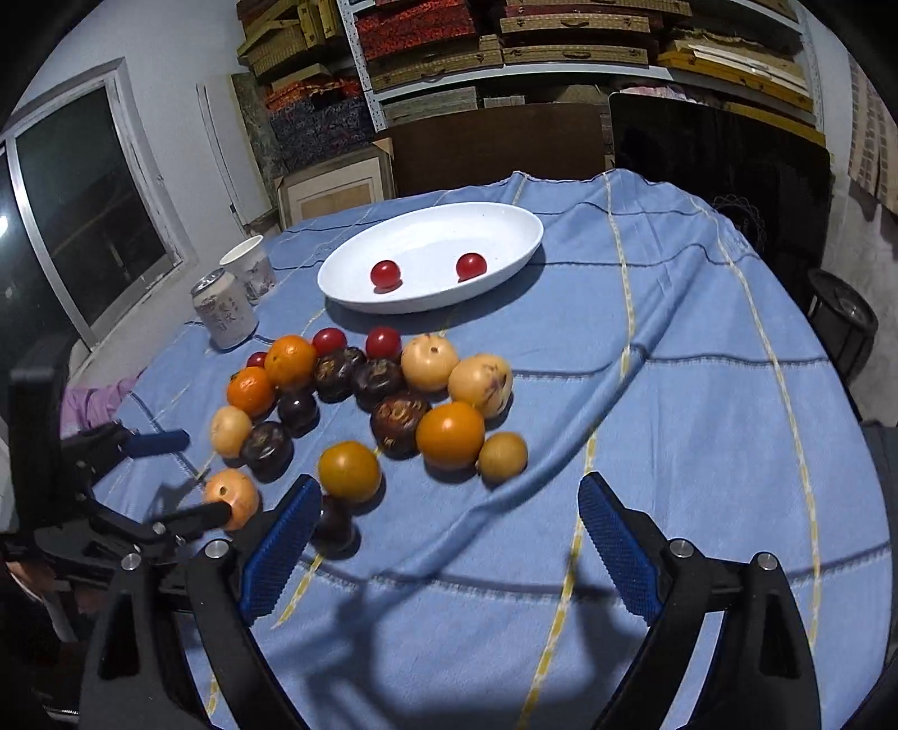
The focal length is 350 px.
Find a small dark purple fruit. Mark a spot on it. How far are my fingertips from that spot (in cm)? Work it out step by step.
Where the fingertips would meet: pixel (454, 478), depth ≈ 12.9 cm
Small dark purple fruit: pixel (397, 416), depth ≈ 21.0 cm
Forward = object depth − fingertip depth = 21.0 − 12.9 = 8.1 cm
Right of the fingertips ≈ -3.4 cm
Down from the fingertips ≈ -1.6 cm
Distance = √(forward² + right² + down²) = √(8.1² + (-3.4)² + (-1.6)²) = 8.9 cm
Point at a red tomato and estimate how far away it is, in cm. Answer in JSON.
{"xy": [331, 338], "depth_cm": 28.1}
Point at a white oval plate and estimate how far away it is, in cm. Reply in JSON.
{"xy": [428, 239], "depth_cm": 43.2}
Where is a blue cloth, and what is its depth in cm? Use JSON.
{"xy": [428, 629], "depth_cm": 13.5}
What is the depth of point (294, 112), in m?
1.154
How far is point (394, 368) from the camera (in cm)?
24.4
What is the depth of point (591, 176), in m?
1.033
